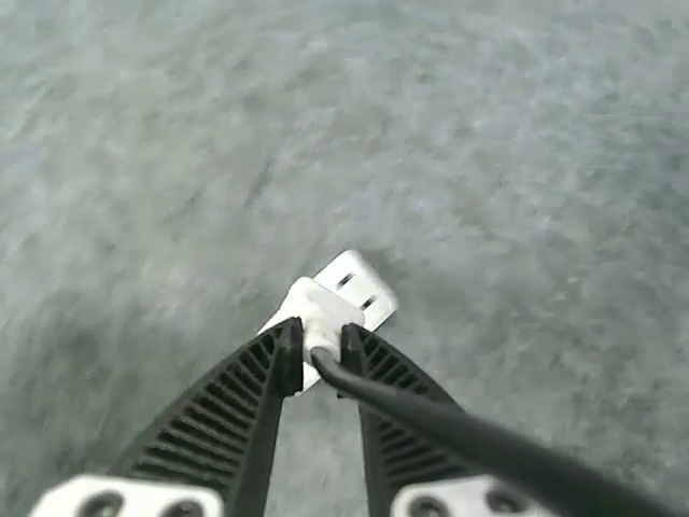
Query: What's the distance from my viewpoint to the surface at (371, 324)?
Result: 18.9 centimeters
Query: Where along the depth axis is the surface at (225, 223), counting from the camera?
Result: 20.5 centimeters
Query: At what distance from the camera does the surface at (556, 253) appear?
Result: 19.9 centimeters
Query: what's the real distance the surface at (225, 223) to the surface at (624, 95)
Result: 18.0 centimeters
